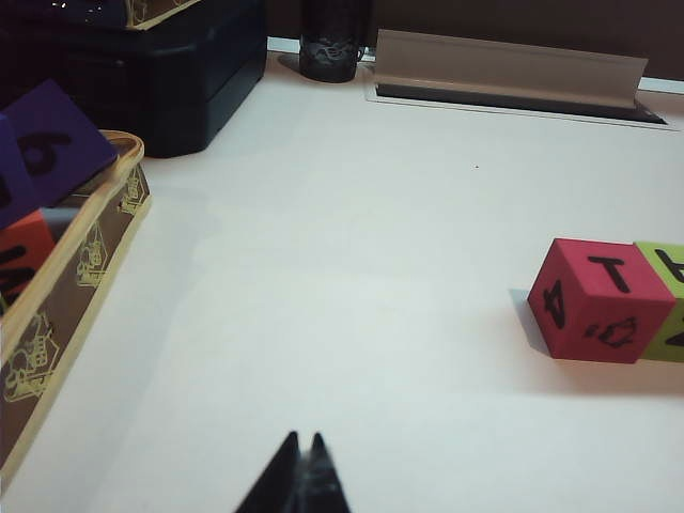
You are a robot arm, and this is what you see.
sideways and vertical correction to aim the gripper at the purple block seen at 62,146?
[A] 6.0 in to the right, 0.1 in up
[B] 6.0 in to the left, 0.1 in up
B

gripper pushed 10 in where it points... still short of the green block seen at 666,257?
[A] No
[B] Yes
A

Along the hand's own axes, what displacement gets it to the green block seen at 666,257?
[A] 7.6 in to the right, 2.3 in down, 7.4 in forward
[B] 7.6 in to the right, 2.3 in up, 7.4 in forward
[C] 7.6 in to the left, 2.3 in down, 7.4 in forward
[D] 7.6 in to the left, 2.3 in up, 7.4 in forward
A

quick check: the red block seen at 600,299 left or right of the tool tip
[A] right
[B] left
A

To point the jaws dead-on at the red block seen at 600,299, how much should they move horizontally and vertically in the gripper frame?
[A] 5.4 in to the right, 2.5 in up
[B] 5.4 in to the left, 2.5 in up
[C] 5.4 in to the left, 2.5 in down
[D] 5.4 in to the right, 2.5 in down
D

